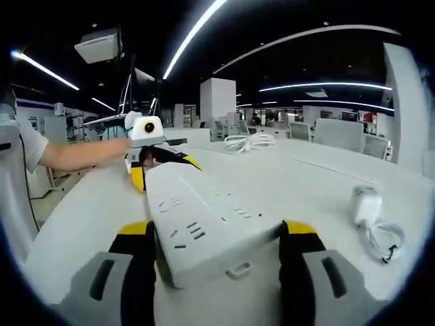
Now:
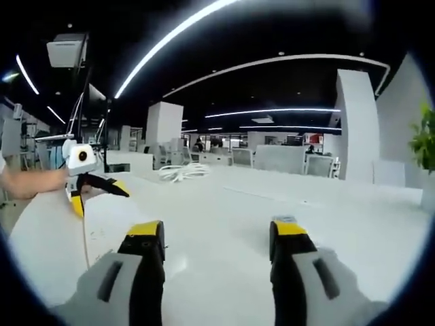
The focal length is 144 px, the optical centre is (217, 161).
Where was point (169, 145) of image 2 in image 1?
[225, 119]
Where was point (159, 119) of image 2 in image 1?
[212, 95]
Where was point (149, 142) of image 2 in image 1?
[204, 118]
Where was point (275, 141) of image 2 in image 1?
[330, 117]
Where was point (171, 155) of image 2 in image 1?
[228, 130]
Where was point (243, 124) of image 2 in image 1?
[298, 98]
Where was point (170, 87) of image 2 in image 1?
[219, 63]
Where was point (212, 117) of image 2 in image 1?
[266, 91]
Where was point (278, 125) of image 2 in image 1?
[332, 100]
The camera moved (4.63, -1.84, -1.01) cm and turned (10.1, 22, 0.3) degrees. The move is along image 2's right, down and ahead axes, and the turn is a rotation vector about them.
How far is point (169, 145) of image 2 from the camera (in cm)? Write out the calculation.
Same point in image 1: (225, 119)
Lens distortion: small
With the camera's turn undone = (225, 119) rotated by (-10.1, -22, -0.3) degrees = (168, 144)
Parallax in x = 168 - 169 = -1 px, too small to triangulate
Depth ≈ 422.9 cm
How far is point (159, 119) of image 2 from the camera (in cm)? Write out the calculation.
Same point in image 1: (212, 95)
Lens distortion: too large to triangulate
Depth ≈ 448.0 cm
